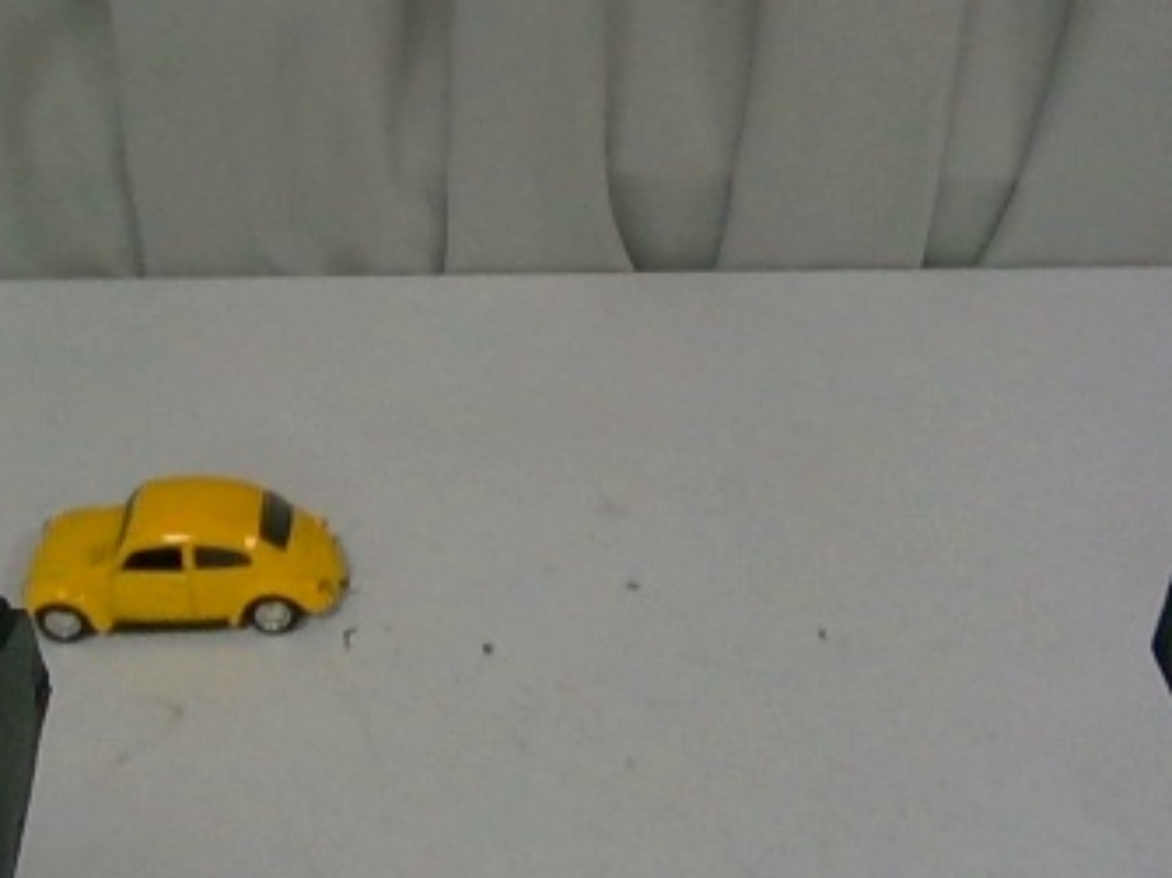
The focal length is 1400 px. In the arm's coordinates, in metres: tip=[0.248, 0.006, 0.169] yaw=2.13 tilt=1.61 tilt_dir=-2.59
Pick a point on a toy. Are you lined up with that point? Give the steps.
Toy: at (204, 550)
Where the gripper would land, going straight down: below the image
Error right in the image ≈ -0.081 m
Error up in the image ≈ 0.267 m
Image right, in the arm's axes = (cos(yaw), sin(yaw)) = (cos(2.13), sin(2.13)) = (-0.531, 0.848)
Image up, in the arm's axes = (-sin(yaw), cos(yaw)) = (-0.848, -0.531)
Move = error right × image right + error up × image up = -0.081 × (-0.531, 0.848) + 0.267 × (-0.848, -0.531) = (-0.183, -0.210) m
Goal = tip + move = (0.248, 0.006) + (-0.183, -0.210) = (0.065, -0.204) m
Length of the move = √((-0.183)² + (-0.210)²) = 0.279 m
Lined up (within 0.02 m)? 0.279 ≥ 0.02, so no
